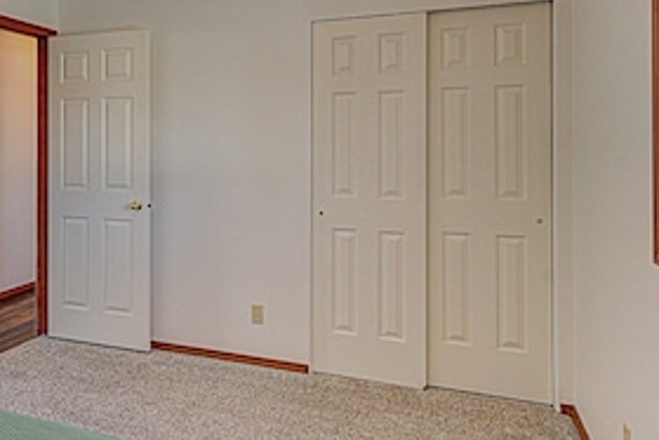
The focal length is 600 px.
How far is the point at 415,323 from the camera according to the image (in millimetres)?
3564

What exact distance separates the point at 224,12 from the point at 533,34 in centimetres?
165

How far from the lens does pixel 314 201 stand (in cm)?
359

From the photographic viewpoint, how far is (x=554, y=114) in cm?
332

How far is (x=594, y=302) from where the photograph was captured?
297 centimetres

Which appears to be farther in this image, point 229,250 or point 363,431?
point 229,250

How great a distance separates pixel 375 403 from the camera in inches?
131

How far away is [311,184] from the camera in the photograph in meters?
3.58

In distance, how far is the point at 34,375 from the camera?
10.5ft

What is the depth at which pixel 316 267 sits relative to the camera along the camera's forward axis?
3.63 meters

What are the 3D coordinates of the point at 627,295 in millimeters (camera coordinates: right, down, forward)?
(937, 222, 2431)

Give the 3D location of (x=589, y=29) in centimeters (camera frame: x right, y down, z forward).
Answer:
(103, -82, 283)

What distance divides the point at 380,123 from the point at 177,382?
180 cm

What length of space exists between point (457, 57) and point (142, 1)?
75.4 inches

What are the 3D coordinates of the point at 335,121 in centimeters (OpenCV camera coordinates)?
(0, -57, 351)

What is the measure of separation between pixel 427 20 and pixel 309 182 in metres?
1.08

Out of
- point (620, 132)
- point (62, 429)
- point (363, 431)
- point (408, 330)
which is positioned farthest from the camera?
point (408, 330)

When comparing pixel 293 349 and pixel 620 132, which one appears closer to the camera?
pixel 620 132

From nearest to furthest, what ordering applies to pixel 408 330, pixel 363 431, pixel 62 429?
pixel 62 429
pixel 363 431
pixel 408 330

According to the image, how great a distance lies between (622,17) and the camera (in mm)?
2332

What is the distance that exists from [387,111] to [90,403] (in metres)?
2.18

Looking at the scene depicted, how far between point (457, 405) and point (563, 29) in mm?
1908
